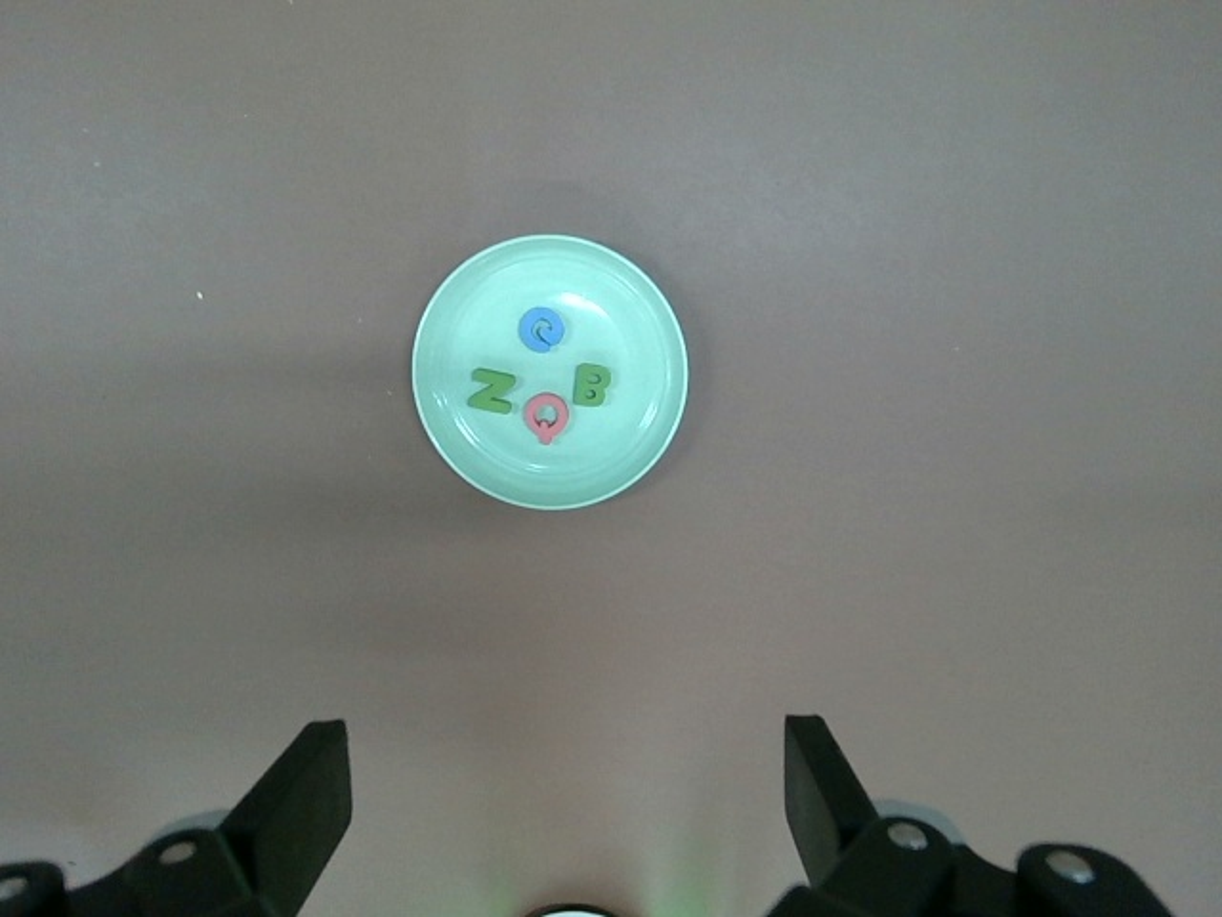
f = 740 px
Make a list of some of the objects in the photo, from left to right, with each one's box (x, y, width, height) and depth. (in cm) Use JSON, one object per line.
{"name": "mint green plate", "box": [412, 235, 275, 275], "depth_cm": 55.0}
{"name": "green letter", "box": [468, 369, 48, 46], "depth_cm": 54.8}
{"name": "blue round letter piece", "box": [517, 308, 48, 45], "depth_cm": 53.9}
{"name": "pink round letter piece", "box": [523, 394, 46, 51], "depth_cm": 55.6}
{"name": "green letter", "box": [573, 363, 38, 44], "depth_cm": 55.1}

